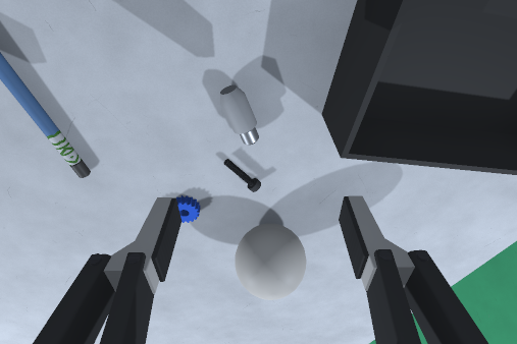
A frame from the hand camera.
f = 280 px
the bolt at pixel (252, 182) sideways distance from gripper - 7 millimetres left
the gear at pixel (190, 208) left-right relation to gripper - Left
the plug at pixel (239, 114) L/R of the gripper - Left
the plug at pixel (239, 114) ahead of fingertips along the approach axis - 66 millimetres
fingers to the bin at pixel (471, 43) forward along the gripper's axis - 86 millimetres
the pen at pixel (11, 79) approach depth from the jaw tips - 71 millimetres
